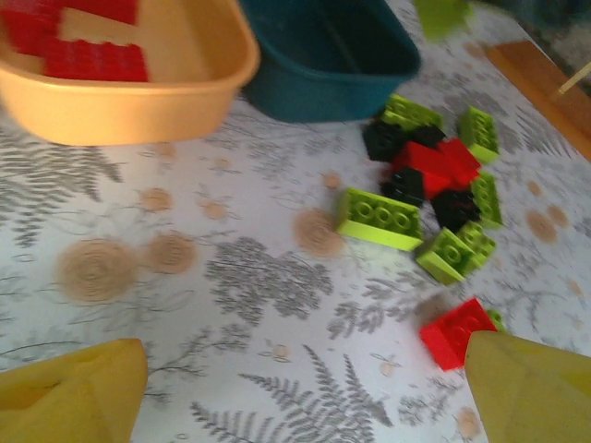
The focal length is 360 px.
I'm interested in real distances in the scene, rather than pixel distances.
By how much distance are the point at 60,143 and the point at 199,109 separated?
89 mm

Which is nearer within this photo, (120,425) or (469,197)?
(120,425)

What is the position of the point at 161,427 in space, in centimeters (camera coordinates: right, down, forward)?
(-6.9, 10.3, 17.7)

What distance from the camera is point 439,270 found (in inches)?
10.76

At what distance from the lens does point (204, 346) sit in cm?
20.3

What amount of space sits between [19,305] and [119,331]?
0.050m

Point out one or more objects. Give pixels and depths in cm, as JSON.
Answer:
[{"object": "lone red brick", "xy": [457, 333], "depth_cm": 24.3}, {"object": "desk", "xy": [232, 278], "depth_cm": 22.9}]

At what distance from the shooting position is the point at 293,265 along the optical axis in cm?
24.9

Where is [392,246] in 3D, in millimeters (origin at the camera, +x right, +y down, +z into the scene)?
(76, 20, 289)

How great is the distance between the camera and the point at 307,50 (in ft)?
1.238

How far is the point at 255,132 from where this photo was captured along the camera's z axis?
0.298 m

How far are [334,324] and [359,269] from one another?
0.049 metres

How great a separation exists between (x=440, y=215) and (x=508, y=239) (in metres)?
0.084

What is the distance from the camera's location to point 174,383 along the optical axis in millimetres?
189

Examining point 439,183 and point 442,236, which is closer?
point 442,236

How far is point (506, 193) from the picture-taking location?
38.1 centimetres

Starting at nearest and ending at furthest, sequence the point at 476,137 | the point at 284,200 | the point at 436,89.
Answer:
1. the point at 284,200
2. the point at 476,137
3. the point at 436,89

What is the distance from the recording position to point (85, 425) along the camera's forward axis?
0.230 ft
